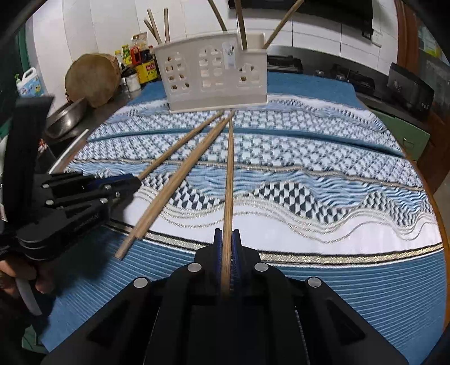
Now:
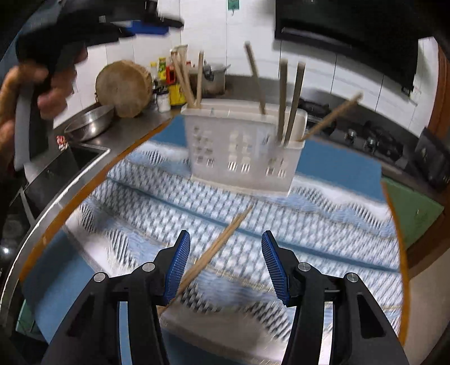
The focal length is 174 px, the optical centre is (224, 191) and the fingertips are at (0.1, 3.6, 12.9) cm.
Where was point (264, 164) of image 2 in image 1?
[235, 74]
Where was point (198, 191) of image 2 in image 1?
[178, 116]
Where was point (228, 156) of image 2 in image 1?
[201, 72]
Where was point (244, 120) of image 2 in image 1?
[208, 36]
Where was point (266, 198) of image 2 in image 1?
[246, 108]
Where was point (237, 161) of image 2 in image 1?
[209, 76]
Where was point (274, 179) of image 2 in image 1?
[249, 89]
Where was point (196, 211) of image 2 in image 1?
[178, 128]
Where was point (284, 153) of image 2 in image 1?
[251, 60]
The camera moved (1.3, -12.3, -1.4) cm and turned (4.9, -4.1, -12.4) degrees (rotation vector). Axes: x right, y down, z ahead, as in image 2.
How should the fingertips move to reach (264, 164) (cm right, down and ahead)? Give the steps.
Match in image 1: (235, 74)
Lens distortion: too large to triangulate
Estimated depth ≈ 26.6 cm
Right of the camera ≈ 6.4 cm
Down from the camera ≈ -4.2 cm
Offset = (right, down, depth) - fingertips = (6.4, -4.2, 26.6) - (0.1, 3.6, 12.9) = (6.3, -7.8, 13.7) cm
Between the fingers? no
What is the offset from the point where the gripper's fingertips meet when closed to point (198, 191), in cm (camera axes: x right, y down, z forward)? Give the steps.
Match in image 1: (178, 116)
Lens distortion: too large to triangulate
Estimated depth ≈ 31.8 cm
Right of the camera = (x - centre x) * depth / focal length = (198 - 224) * 31.8 / 174 = -4.8 cm
Down from the camera = (y - centre y) * depth / focal length = (191 - 191) * 31.8 / 174 = 0.0 cm
Offset = (right, down, depth) - fingertips = (-4.8, 0.0, 31.8) - (0.1, 3.6, 12.9) = (-4.9, -3.6, 18.9) cm
Between the fingers? no
